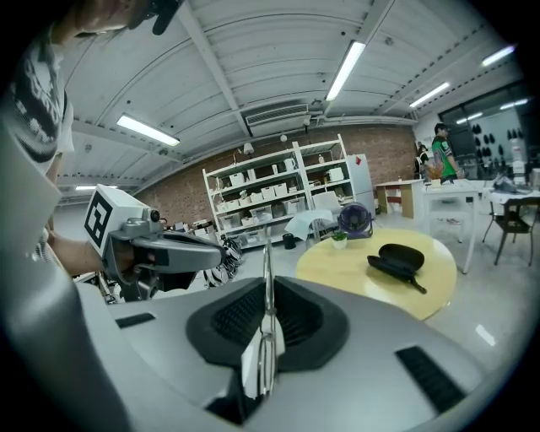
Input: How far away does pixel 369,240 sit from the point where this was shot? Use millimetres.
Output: ~493 millimetres.
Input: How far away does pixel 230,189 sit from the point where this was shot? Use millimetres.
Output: ~2446 millimetres.
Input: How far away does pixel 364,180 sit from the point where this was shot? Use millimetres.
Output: ~2328 millimetres.
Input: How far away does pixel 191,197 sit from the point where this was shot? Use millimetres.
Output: ~3158 millimetres.
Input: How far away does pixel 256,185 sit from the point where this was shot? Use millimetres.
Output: ~2811 millimetres.
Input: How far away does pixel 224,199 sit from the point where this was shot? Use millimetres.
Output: ~2995 millimetres.
